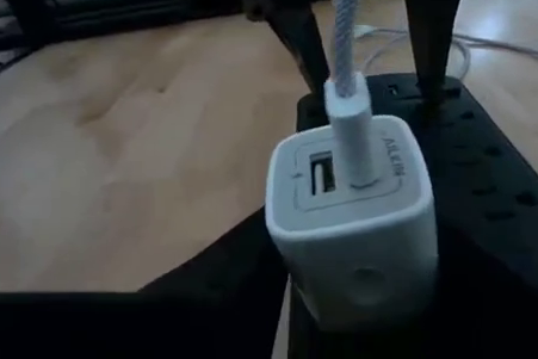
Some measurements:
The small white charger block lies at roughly 7.0 cm from the camera.
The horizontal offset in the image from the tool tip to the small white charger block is 0.4 cm left.
